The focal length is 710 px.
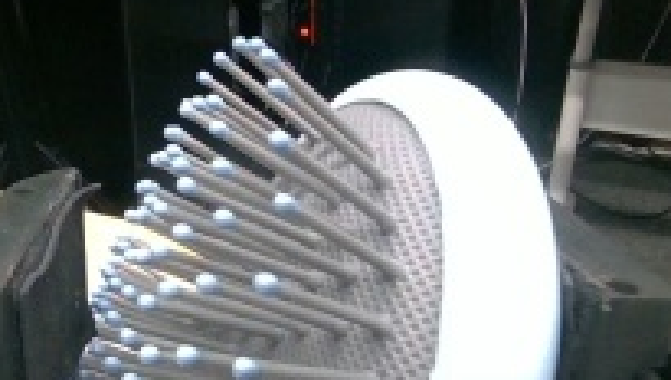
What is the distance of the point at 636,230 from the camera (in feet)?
5.694

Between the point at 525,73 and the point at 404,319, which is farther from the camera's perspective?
the point at 525,73

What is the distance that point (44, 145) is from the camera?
1370mm

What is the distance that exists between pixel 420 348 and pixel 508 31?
1.562m

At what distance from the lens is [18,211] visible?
0.088 m

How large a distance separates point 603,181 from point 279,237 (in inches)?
77.01

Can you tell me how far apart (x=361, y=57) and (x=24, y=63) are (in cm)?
83.3

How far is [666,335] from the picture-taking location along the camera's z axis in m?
0.082

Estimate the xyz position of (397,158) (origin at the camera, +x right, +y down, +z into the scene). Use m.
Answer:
(0.007, -0.004, 0.093)

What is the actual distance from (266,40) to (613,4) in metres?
0.769

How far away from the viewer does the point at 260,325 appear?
8.4 cm

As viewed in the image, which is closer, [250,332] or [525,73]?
[250,332]

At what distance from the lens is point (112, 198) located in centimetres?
141.6

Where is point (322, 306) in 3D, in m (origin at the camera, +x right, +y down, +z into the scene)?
(-0.002, 0.013, 0.082)

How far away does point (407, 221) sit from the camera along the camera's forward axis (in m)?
0.087

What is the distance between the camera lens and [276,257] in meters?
0.088

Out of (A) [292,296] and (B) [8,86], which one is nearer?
(A) [292,296]
